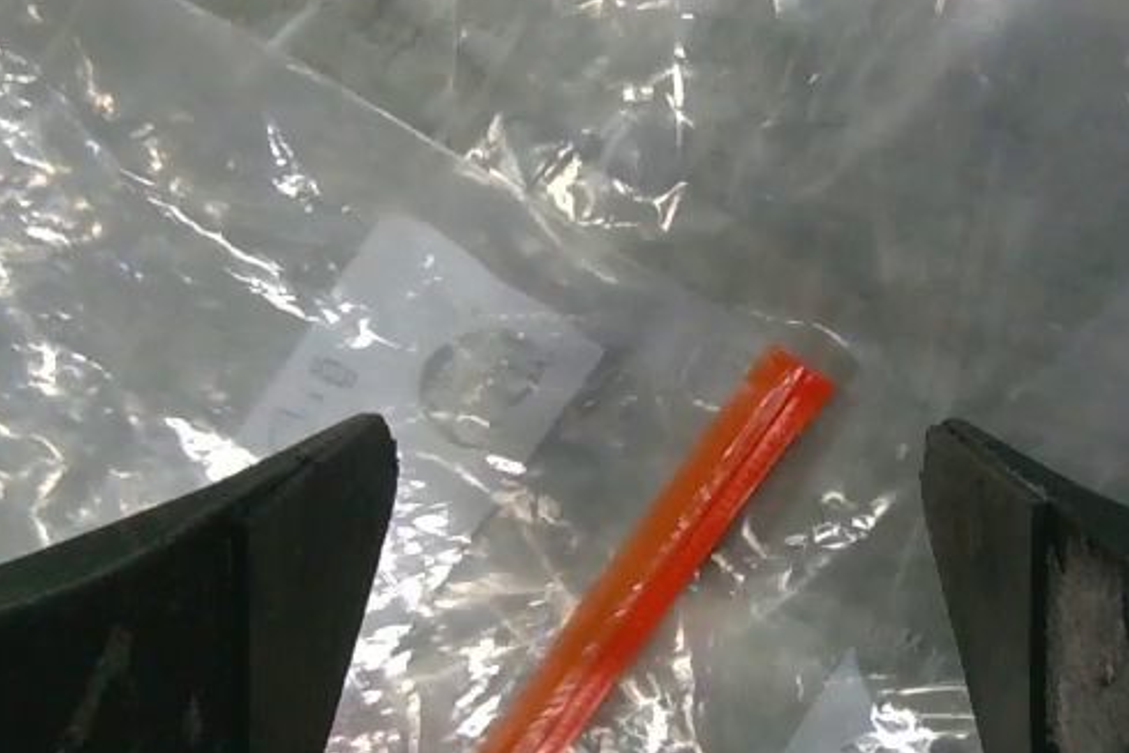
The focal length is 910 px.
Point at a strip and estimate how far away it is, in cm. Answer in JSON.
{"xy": [779, 396], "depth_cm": 15.8}
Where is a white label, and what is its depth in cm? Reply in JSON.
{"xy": [430, 345], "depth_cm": 17.8}
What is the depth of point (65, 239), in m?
0.201
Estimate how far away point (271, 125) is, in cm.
18.6
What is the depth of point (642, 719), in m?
0.169
